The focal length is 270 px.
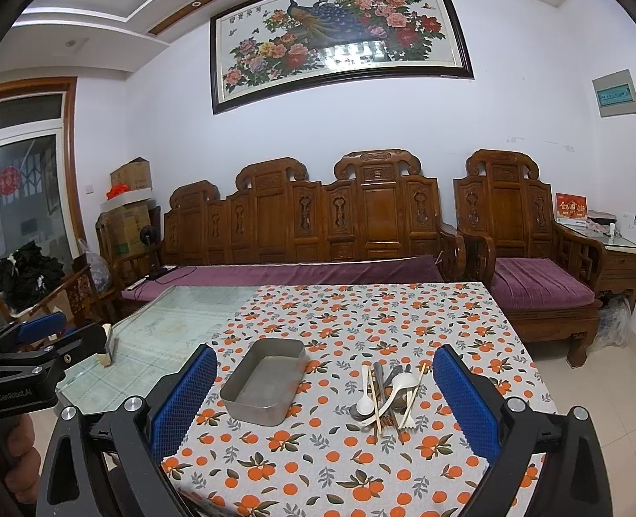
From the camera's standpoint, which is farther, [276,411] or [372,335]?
[372,335]

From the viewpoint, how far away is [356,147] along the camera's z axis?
1524mm

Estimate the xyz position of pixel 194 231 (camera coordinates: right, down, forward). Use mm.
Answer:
(-965, -219, 1920)

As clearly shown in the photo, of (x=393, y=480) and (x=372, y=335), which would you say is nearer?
(x=393, y=480)

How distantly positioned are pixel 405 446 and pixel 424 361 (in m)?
0.224

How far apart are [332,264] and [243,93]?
1372mm

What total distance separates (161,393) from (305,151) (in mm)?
1711

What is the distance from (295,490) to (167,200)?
7.691 feet

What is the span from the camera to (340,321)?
2.406 ft

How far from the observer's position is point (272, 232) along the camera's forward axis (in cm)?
172.7

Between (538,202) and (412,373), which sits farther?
(538,202)

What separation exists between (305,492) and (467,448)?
10.12 inches

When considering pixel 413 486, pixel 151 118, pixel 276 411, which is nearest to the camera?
pixel 413 486

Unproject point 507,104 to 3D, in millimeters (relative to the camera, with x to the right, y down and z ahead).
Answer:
(1171, -998, 1144)

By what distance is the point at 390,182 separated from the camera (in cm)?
148.9

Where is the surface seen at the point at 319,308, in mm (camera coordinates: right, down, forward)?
(5, 154, 819)

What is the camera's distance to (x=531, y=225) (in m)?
1.224

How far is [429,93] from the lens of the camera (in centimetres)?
129.2

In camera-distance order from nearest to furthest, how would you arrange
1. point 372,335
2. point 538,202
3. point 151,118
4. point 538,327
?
1. point 372,335
2. point 538,327
3. point 538,202
4. point 151,118

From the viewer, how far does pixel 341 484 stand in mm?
276

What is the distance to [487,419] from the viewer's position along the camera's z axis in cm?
6.1

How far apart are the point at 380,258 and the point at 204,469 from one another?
1.389 meters

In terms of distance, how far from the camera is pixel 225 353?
25.02 inches
